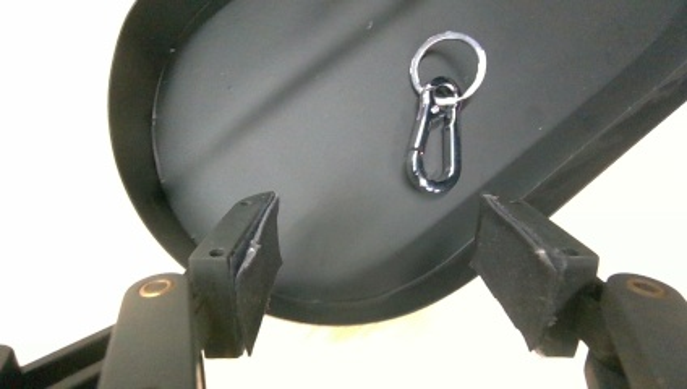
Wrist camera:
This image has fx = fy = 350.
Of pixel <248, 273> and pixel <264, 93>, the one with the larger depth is pixel <264, 93>.
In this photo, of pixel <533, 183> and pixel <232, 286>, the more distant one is pixel <533, 183>.
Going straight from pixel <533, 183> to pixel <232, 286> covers 0.14 meters.
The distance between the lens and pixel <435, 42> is 0.16 meters.
